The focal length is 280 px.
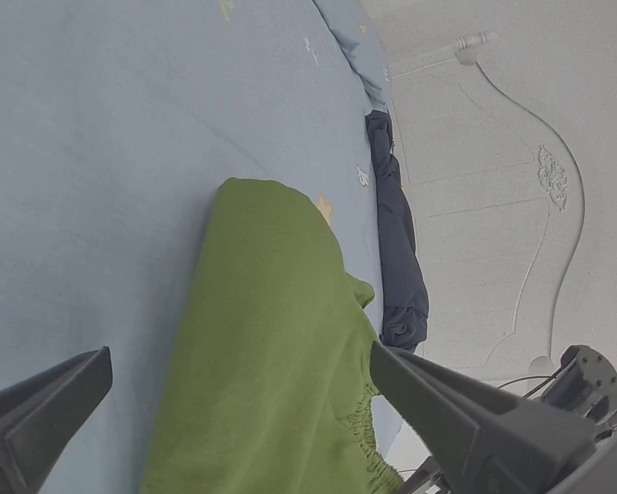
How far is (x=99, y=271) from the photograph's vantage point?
8.7 centimetres

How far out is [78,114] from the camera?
3.04 inches

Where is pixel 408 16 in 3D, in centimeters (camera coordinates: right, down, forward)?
(64.7, -126.9, 130.1)

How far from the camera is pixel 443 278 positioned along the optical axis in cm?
91.5

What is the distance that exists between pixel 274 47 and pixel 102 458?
339 mm

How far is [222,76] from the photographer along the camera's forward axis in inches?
6.49

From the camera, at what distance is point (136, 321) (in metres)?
0.101

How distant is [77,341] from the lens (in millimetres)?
77

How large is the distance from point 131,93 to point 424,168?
1084 mm

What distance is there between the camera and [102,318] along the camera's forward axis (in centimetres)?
8.7

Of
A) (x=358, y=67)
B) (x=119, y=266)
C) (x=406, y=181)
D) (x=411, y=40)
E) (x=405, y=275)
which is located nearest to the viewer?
(x=119, y=266)

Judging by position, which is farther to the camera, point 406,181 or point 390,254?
point 406,181

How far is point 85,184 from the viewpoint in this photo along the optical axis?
82mm

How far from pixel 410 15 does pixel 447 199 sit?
117.0 cm

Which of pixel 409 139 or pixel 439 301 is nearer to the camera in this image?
pixel 439 301

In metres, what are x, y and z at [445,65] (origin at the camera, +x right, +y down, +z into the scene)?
(0.640, -0.760, 1.066)

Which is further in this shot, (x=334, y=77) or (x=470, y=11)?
(x=470, y=11)

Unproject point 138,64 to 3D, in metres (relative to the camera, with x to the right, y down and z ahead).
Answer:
(-0.079, -0.089, 0.103)

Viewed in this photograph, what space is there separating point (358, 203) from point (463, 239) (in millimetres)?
635

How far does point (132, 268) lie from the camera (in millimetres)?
101

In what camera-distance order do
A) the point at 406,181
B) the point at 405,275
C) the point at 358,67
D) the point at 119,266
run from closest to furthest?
the point at 119,266 < the point at 405,275 < the point at 358,67 < the point at 406,181

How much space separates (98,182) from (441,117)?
1.231m

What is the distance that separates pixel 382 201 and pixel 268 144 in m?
0.431
